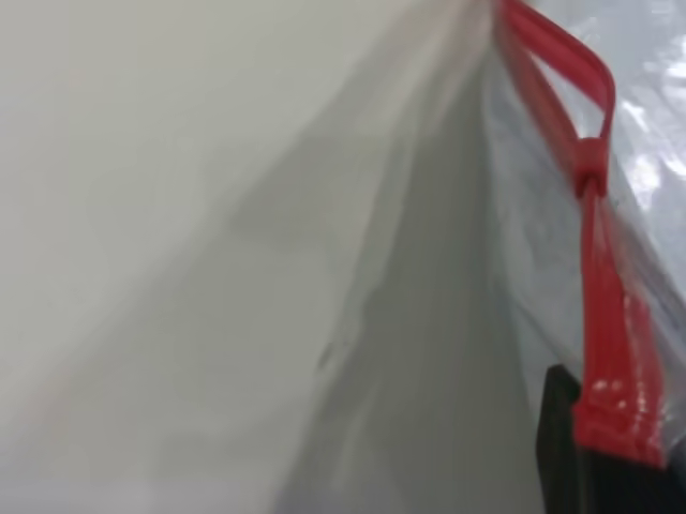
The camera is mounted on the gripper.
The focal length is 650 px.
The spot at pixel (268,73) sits 207 mm from the camera.
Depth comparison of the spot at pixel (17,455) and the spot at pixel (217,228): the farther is the spot at pixel (217,228).
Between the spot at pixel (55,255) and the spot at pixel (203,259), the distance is 35 mm.
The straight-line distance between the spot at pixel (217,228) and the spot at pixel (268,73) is 59 mm.
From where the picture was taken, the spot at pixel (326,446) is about 169 mm away.
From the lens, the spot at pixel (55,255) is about 163 mm away.
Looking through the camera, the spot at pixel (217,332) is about 169 mm away.
